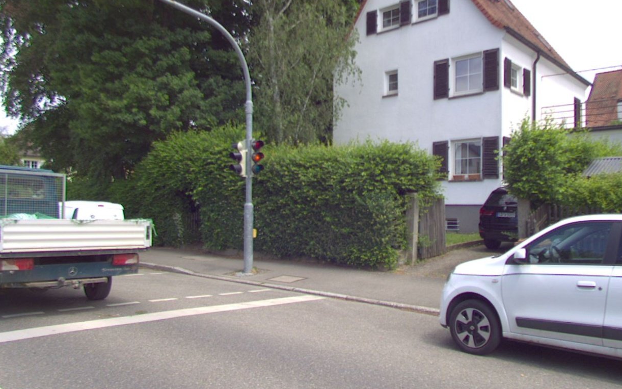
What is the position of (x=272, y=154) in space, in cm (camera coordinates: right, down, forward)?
(-105, -108, 1411)

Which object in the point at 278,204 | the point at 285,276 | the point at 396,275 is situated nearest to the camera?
the point at 396,275

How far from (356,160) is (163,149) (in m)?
8.44

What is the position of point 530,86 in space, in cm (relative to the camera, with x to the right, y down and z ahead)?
(789, -377, 1777)

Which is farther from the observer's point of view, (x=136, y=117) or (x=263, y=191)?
(x=136, y=117)

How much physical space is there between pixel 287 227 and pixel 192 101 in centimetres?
722

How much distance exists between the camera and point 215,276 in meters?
12.5

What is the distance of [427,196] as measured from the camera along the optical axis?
40.6ft

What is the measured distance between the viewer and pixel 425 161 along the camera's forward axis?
12244mm

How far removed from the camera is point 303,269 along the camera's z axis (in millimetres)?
12589

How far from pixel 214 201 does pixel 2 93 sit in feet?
60.1

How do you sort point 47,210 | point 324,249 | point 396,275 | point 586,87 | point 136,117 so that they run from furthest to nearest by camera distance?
point 586,87, point 136,117, point 324,249, point 396,275, point 47,210

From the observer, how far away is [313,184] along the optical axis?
12.7 metres

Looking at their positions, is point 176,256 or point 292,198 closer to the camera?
point 176,256

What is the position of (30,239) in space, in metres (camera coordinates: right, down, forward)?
(-3.07, 0.48, 5.82)

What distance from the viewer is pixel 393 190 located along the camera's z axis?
11613 mm

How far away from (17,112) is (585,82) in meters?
27.7

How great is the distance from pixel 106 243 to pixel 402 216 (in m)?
7.22

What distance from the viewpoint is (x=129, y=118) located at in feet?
57.2

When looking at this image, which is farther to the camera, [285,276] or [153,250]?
[285,276]

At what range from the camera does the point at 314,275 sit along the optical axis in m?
11.7

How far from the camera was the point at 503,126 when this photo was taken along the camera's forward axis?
1614cm

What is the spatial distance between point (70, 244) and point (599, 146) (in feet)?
34.8
